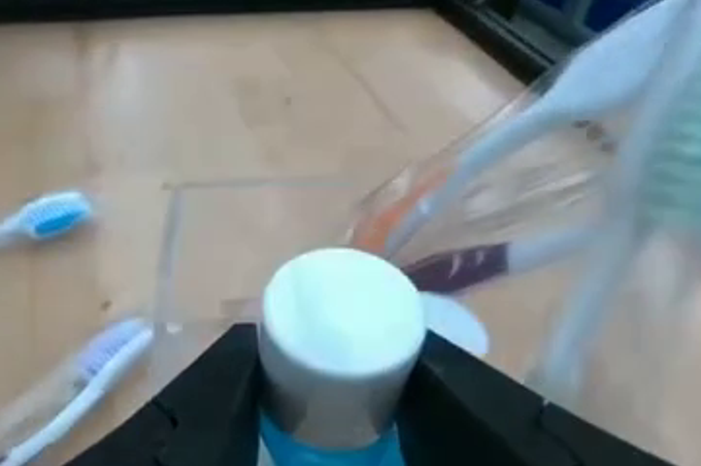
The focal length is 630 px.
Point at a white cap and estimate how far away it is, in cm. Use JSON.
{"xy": [344, 305], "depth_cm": 9.0}
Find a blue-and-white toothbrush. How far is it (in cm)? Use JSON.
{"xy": [55, 214], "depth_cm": 27.7}
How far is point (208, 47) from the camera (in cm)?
45.3
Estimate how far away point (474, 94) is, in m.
0.423
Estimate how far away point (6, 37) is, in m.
0.442
